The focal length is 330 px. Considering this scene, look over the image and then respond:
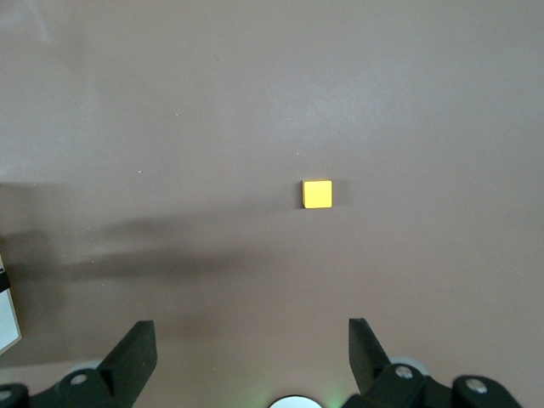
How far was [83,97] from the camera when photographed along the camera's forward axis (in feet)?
2.077

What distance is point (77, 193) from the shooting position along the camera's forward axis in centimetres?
66.4

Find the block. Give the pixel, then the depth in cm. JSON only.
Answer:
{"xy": [316, 194], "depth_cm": 60.9}

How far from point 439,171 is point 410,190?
0.068 m

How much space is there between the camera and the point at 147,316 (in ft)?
2.315

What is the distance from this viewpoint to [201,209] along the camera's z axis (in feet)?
2.183

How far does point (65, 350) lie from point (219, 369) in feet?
1.137

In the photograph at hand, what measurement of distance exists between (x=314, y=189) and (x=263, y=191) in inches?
4.28

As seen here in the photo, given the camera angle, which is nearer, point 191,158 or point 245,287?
point 191,158

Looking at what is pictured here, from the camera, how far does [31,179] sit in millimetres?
661

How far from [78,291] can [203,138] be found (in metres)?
0.426

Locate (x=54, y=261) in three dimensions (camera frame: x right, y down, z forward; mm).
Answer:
(-463, 118, 688)

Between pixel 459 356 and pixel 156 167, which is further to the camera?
pixel 459 356

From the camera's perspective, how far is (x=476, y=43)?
60.2 centimetres

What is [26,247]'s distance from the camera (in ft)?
2.243

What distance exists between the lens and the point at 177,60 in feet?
2.029

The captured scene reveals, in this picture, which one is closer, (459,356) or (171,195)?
(171,195)

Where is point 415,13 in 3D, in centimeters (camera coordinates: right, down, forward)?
(25.8, -35.1, 59.5)
